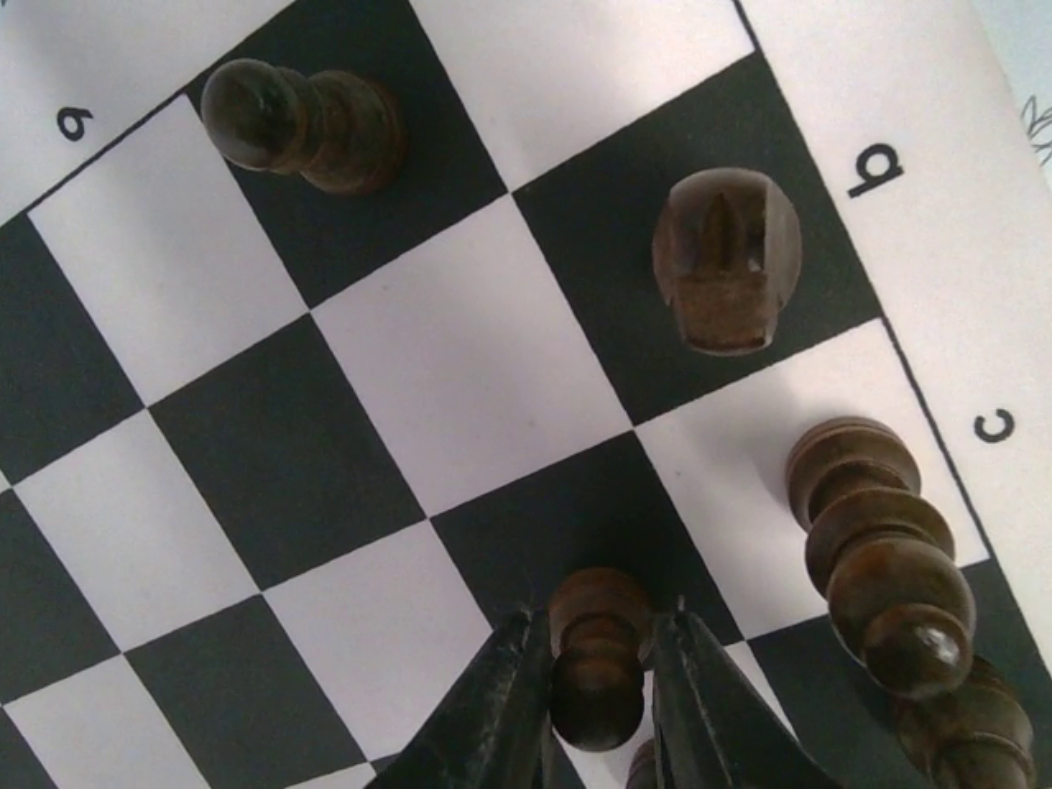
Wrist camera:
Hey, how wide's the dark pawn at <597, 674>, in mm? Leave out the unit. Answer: 11
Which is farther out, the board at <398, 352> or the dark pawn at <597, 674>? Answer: board
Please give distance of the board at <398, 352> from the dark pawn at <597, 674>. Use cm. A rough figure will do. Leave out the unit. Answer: 5
